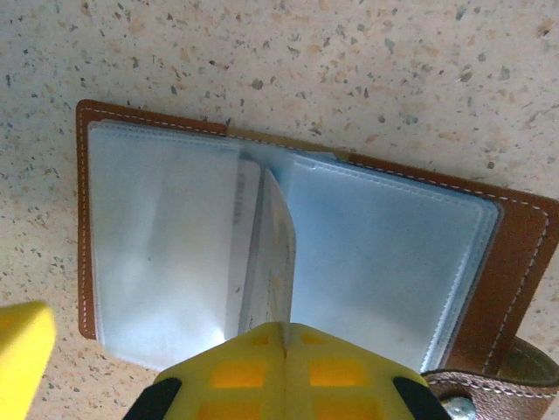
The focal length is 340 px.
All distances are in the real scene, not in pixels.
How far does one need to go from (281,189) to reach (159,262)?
0.177 feet

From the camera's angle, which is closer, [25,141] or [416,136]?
[416,136]

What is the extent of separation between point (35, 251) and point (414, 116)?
17.1 centimetres

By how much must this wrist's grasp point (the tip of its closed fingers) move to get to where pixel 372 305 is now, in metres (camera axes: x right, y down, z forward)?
(0.030, -0.003, 0.024)

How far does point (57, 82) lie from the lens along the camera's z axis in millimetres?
131

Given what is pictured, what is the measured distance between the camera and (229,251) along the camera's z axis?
0.120 metres

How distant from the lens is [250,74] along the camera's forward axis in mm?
112

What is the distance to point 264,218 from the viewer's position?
11.4 cm

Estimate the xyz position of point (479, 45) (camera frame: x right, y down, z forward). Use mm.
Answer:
(56, -47, 95)

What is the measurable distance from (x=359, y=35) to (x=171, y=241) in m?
0.091

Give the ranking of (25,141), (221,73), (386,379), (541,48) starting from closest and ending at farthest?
1. (386,379)
2. (541,48)
3. (221,73)
4. (25,141)

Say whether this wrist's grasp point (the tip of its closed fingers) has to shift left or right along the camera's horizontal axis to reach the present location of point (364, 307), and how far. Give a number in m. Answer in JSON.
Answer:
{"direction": "right", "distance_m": 0.028}

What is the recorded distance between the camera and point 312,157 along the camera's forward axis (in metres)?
0.112

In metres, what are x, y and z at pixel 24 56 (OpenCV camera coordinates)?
(-0.099, -0.061, 0.131)

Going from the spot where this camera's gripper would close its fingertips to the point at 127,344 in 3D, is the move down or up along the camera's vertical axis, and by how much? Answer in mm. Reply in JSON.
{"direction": "down", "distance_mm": 20}

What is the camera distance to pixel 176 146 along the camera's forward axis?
0.371 ft

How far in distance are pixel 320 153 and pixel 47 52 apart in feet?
0.362

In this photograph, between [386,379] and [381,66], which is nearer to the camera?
[386,379]

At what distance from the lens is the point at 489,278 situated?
4.26 inches

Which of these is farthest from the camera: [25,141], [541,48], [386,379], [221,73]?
[25,141]

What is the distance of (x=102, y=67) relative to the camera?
0.408 feet

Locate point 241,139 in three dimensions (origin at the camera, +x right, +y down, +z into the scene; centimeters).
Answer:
(-1.3, -2.5, 11.8)

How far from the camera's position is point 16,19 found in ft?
0.418

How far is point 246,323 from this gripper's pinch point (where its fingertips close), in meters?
0.038

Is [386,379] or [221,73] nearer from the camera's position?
[386,379]

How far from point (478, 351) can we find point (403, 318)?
28mm

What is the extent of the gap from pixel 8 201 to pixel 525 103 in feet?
0.668
